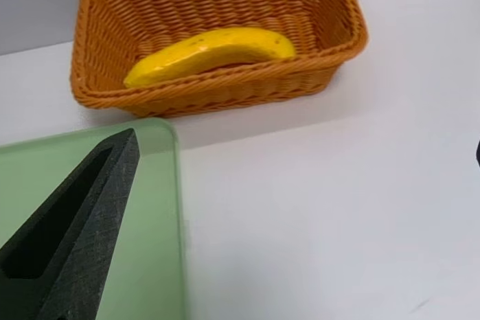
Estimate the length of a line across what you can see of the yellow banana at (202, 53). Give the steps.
Real span ≈ 17.1 cm
Edges: (132, 68), (286, 37)
Span in the image = √((286 − 132)² + (68 − 37)²) = 157 px
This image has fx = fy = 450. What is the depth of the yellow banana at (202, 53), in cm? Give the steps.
Distance = focal length × real span / span in the image = 450 × 17.1 / 157 = 49.0 cm
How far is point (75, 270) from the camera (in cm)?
8.1
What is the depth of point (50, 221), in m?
0.087
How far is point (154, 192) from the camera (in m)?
0.460
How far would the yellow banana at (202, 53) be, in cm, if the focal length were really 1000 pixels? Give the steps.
Distance = focal length × real span / span in the image = 1000 × 17.1 / 157 = 108.9 cm
